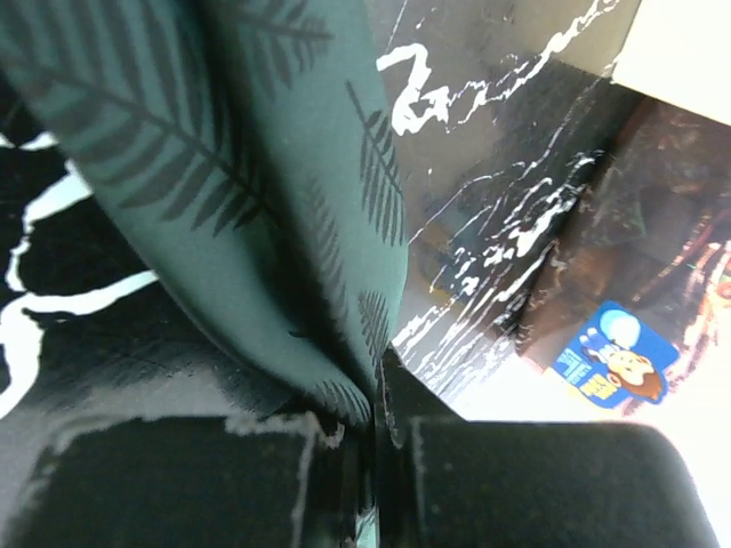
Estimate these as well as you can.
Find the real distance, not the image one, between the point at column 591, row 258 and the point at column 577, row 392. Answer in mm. About 118 mm apart.
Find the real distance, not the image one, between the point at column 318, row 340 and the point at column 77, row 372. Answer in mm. About 46 mm apart.
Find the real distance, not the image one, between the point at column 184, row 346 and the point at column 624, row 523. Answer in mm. About 86 mm apart.
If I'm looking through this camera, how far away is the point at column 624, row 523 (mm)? Somewhere near 29 mm.
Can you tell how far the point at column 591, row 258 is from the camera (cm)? It's about 28.3 cm away.
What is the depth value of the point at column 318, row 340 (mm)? I'd say 102 mm.
